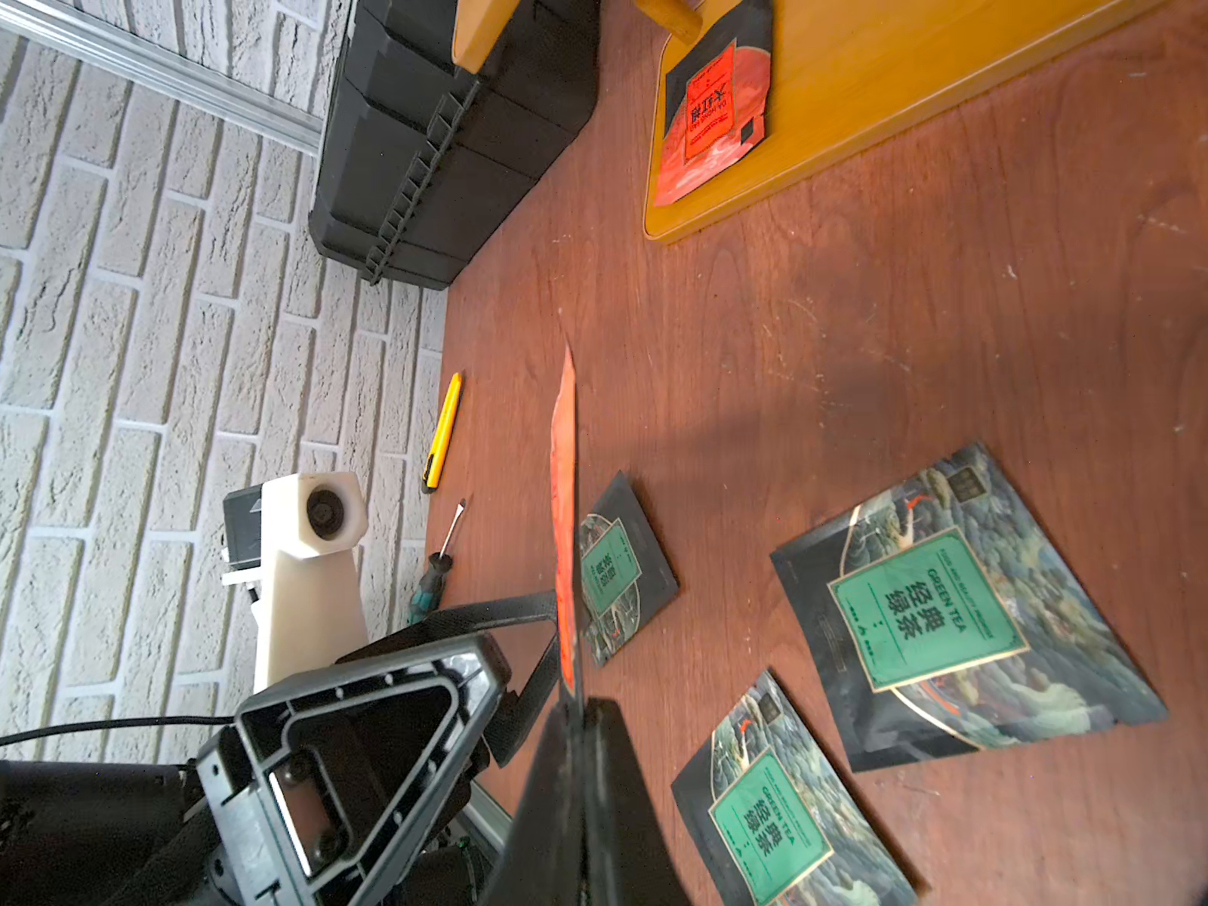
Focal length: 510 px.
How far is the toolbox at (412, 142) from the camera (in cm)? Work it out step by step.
Actual size ≈ 23.4 cm
Endpoints: (323, 141), (567, 145)
Apparent size = √((567 − 323)² + (145 − 141)²) = 244 px
Depth = focal length × actual size ÷ apparent size = 510 × 23.4 ÷ 244 = 48.9 cm
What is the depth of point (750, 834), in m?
0.215
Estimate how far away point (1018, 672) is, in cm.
15.2
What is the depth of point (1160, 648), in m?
0.131
